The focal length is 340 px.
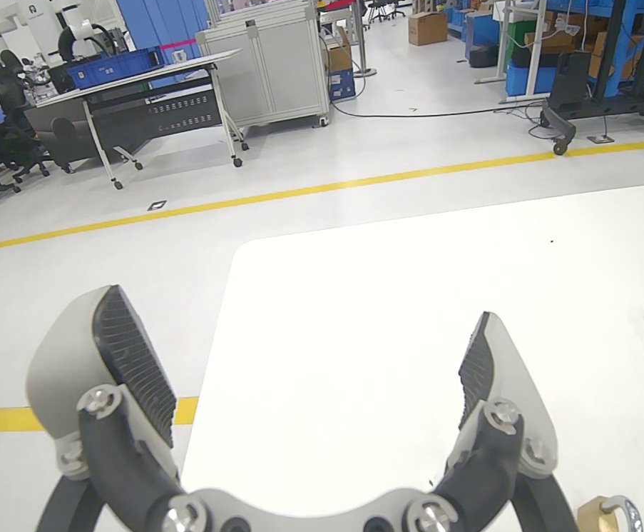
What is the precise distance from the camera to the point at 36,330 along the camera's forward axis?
64.23 inches

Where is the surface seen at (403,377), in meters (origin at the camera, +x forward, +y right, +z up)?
(0.311, 0.076, -0.104)

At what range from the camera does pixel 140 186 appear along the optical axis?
2.87 meters

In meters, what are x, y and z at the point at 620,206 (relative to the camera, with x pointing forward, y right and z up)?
(0.455, 0.402, 0.082)

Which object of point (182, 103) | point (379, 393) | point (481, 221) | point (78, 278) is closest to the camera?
point (379, 393)

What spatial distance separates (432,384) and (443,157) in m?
2.29

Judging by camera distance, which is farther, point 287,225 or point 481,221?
point 287,225

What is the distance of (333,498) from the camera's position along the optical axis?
242mm

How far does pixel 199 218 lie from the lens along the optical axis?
223.4 cm

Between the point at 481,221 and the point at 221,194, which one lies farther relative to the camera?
the point at 221,194

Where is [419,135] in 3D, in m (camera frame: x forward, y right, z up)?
(2.682, 0.741, 0.986)

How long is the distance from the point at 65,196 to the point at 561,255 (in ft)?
12.27

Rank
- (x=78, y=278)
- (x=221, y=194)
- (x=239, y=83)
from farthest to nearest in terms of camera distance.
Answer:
(x=239, y=83), (x=221, y=194), (x=78, y=278)

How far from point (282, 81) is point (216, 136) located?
88.4 cm

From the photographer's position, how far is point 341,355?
340 mm

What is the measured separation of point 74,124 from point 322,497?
13.760ft

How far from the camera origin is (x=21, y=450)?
3.635 ft

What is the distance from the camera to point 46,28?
3303mm

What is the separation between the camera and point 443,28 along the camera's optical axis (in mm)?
5472

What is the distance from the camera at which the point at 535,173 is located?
197.3 centimetres

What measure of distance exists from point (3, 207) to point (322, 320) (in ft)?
13.75

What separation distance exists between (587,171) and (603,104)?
62.5 centimetres

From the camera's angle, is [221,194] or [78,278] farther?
[221,194]
